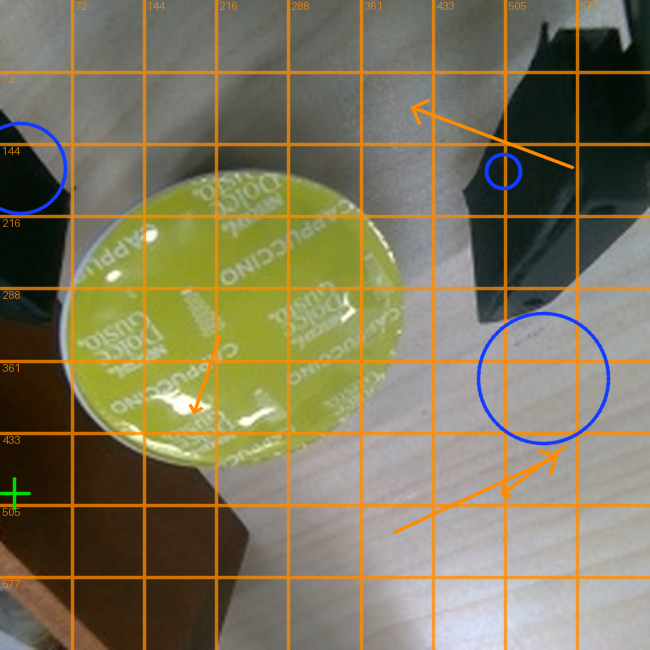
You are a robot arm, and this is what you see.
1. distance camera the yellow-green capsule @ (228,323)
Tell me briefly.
85 millimetres from the camera.
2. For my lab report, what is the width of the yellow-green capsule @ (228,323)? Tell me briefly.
About 48 millimetres, judging by the image.
